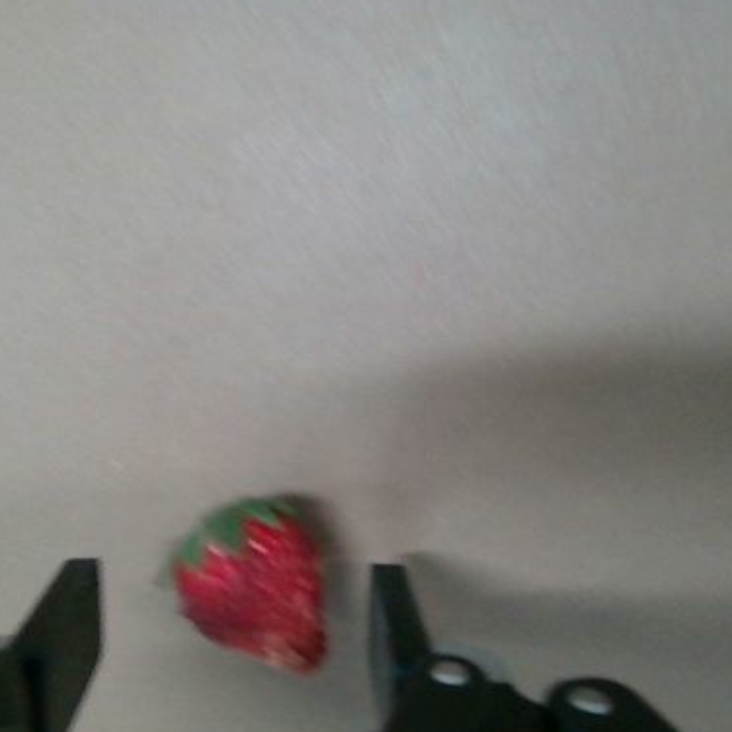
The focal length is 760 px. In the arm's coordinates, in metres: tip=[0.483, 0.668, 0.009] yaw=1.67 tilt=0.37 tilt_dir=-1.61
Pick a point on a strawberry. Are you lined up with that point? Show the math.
Strawberry: at (246, 576)
Going straight down, the gripper lands at: (244, 593)
Offset right in the image ~ 0.000 m
Offset up in the image ~ 0.004 m
Image right, in the arm's axes = (cos(yaw), sin(yaw)) = (cos(1.67), sin(1.67)) = (-0.099, 0.995)
Image up, in the arm's axes = (-sin(yaw), cos(yaw)) = (-0.995, -0.099)
Move = offset right * image right + offset up * image up = 0.000 * (-0.099, 0.995) + 0.004 * (-0.995, -0.099) = (-0.004, 0.000) m
Goal = tip + move = (0.483, 0.668) + (-0.004, 0.000) = (0.479, 0.668) m
Distance to move = sqrt((-0.004)**2 + 0.000**2) = 0.004 m
Lined up (within 0.02 m)? 0.004 < 0.02, so yes
